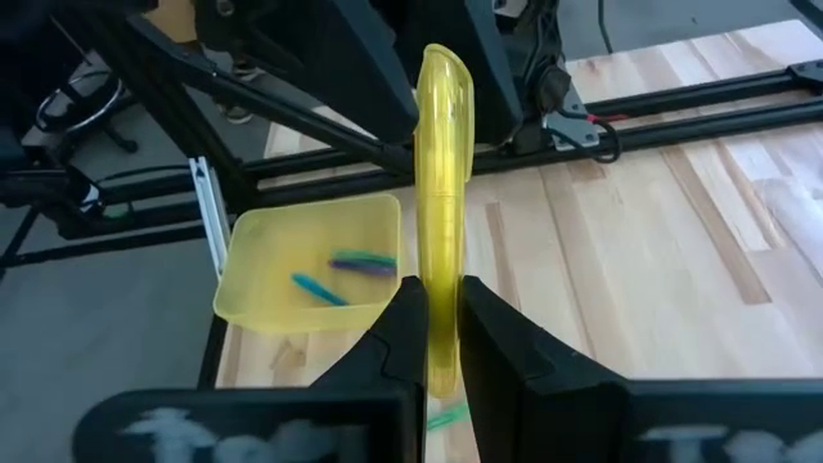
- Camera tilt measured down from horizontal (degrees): 55
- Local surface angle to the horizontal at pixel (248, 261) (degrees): 85
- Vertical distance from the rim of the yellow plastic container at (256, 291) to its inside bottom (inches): 2.5
